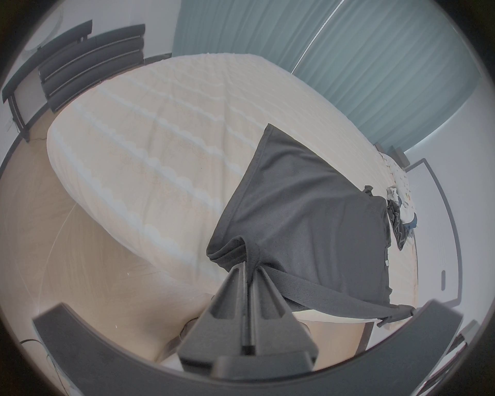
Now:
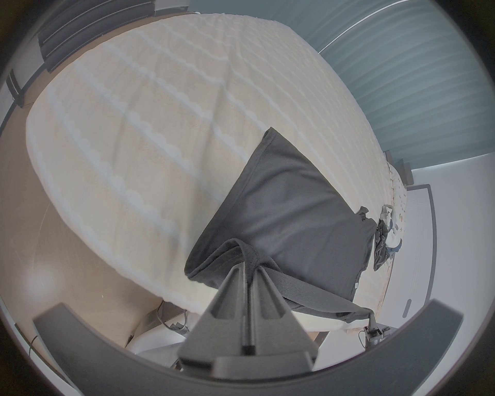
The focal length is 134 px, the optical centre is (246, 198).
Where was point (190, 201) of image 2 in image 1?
[216, 174]
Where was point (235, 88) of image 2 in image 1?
[235, 103]
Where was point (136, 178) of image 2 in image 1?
[170, 158]
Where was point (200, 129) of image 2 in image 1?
[216, 128]
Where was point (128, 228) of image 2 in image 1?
[161, 196]
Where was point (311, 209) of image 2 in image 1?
[319, 183]
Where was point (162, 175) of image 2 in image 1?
[192, 156]
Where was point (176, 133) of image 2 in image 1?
[198, 130]
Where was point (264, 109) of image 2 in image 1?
[259, 115]
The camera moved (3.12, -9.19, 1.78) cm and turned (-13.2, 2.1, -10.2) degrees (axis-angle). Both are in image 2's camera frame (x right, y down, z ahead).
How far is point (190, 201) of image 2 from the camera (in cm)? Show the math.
Same point in image 1: (216, 174)
Lens distortion: small
Corrected for the turn = (216, 174) rotated by (13.2, -2.1, 10.2) degrees = (216, 134)
Parallax in y = 134 - 201 = -67 px
Pixels from centre = 134 - 198 = -64 px
Depth = (focal length * move down - pixels from centre * move ahead) / parallax = (134 * (-9.19) - (-64) * 1.78) / (-67) = (-1231.46 - (-113.92)) / (-67) = -1117.54 / (-67) = 16.7 cm
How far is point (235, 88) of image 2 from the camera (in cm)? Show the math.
Same point in image 1: (235, 103)
Lens distortion: too large to triangulate
Depth by eye ≈ 21.4 cm
